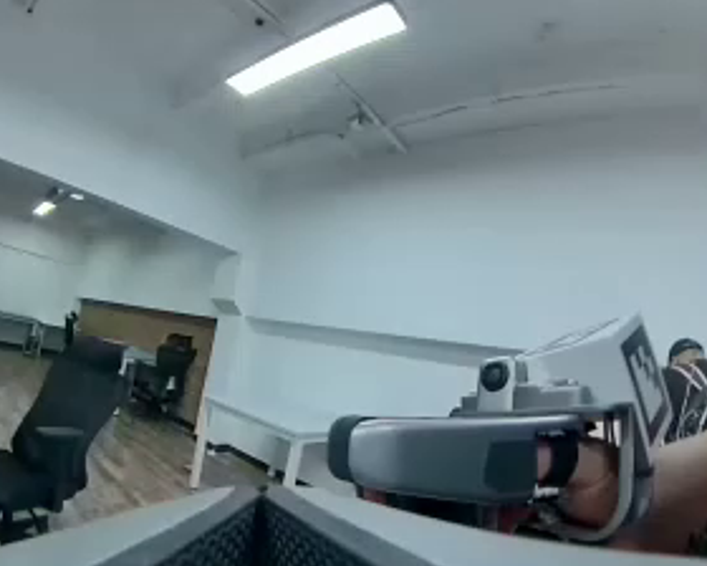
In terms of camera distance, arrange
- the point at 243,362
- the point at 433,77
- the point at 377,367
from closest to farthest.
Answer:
the point at 433,77 → the point at 377,367 → the point at 243,362

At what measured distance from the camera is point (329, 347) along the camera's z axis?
10.780 feet

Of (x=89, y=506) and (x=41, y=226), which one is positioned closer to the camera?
(x=89, y=506)

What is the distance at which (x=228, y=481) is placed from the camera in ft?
9.224

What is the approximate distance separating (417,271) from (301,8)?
2.005m

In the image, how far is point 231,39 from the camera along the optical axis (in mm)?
2499

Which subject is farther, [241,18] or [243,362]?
[243,362]

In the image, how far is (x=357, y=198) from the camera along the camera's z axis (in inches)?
134.34

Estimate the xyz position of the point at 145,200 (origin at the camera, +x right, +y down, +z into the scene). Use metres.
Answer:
(-1.757, -0.740, 2.909)

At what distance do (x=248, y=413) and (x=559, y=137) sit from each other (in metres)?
2.844

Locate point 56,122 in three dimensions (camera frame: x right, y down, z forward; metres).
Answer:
(-2.187, -1.297, 2.225)

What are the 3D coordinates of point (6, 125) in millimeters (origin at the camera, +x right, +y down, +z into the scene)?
(-2389, -1208, 1893)

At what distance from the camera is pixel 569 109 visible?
247.0 centimetres

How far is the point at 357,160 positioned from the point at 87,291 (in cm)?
469.3

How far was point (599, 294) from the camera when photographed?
2265 millimetres

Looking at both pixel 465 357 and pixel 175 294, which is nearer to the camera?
pixel 465 357

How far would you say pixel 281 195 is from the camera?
3931mm

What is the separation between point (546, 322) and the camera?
7.874 feet

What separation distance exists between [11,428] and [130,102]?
3.091 metres

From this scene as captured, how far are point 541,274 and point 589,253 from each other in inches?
12.78

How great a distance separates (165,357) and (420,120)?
11.753ft

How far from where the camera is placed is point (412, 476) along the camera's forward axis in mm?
130

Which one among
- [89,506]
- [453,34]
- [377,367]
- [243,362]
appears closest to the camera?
[89,506]
